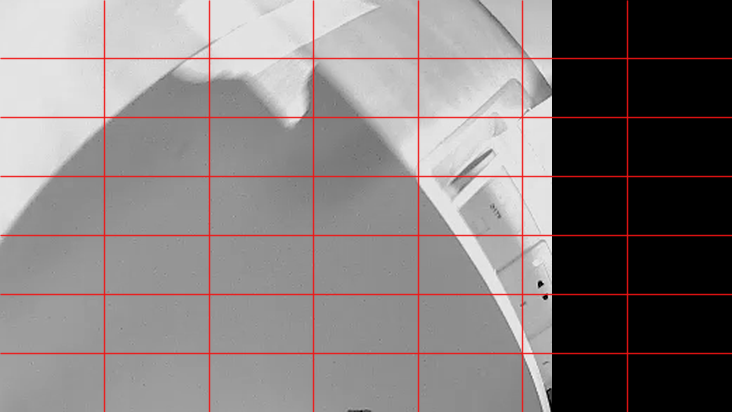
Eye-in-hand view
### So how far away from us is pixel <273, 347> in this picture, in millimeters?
173

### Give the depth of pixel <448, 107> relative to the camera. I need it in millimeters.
186

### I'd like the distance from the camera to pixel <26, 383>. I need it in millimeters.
164

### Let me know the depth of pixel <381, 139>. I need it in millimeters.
183

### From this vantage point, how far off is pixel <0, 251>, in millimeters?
174

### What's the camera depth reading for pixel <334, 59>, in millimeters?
187

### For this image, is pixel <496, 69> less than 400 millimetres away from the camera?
Yes.

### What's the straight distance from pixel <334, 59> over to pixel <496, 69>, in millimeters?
105

